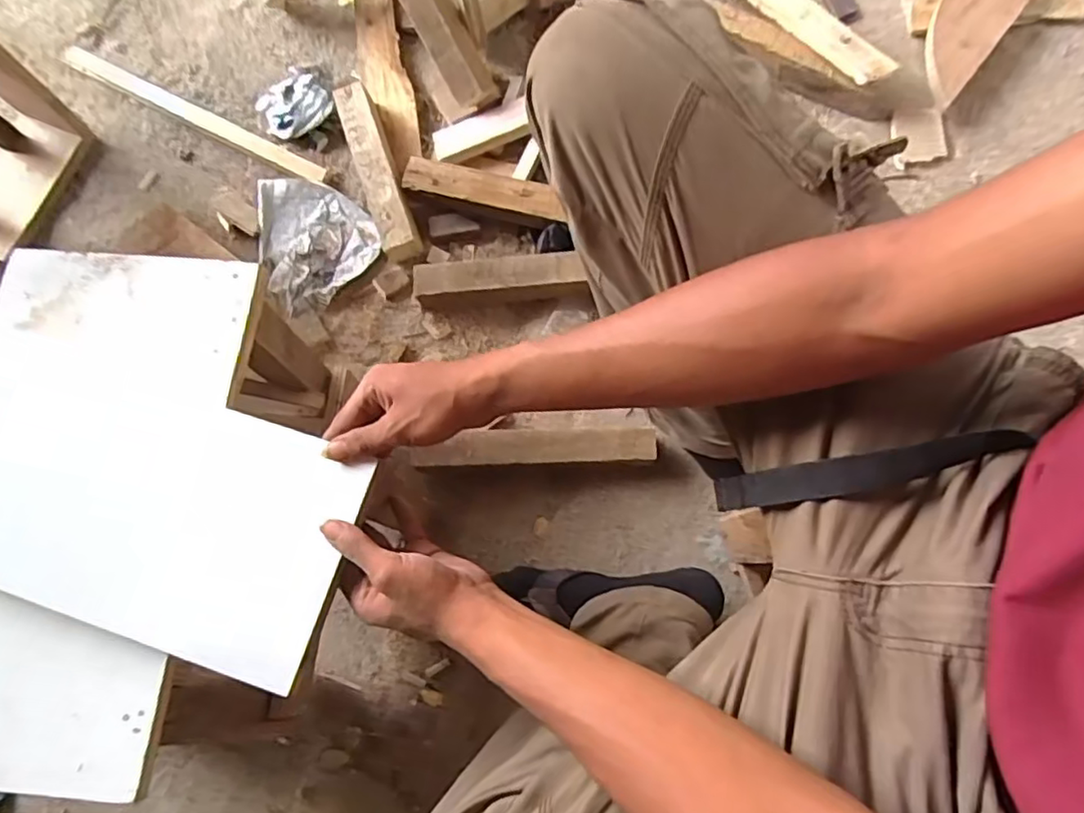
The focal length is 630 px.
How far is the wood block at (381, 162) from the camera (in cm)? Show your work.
Edges: (345, 84), (407, 264)
Real size ≈ 25.1 cm
Apparent size = √((407 − 345)² + (264 − 84)²) = 190 px
Depth = focal length × real size ÷ apparent size = 630 × 25.1 ÷ 190 = 83.2 cm
